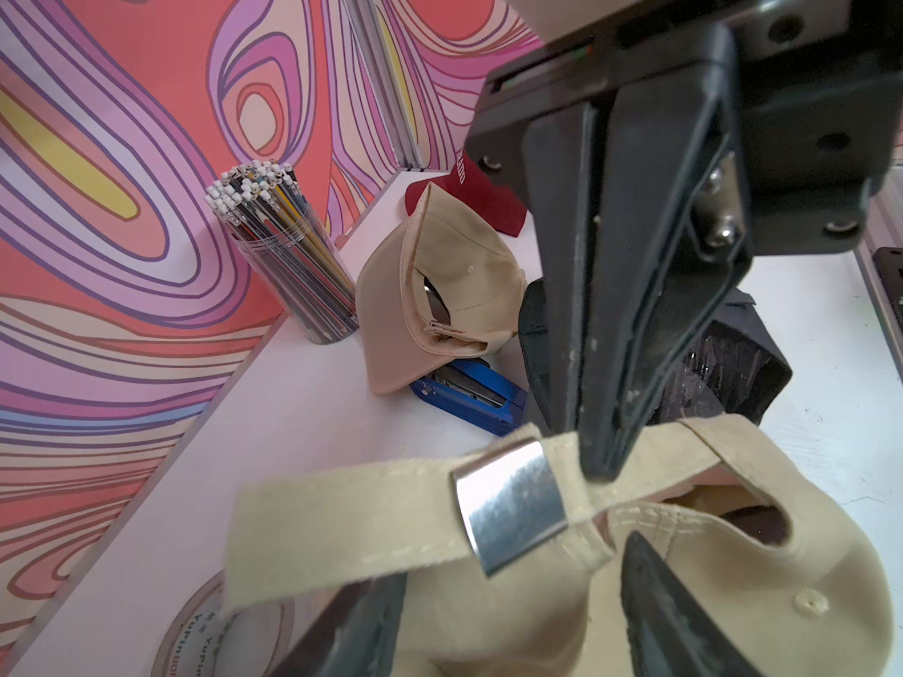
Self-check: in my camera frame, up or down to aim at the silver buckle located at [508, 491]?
up
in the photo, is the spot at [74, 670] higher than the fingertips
no
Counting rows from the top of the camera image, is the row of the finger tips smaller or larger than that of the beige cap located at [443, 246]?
larger
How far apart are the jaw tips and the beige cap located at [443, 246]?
395 mm
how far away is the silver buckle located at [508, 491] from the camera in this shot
75 mm
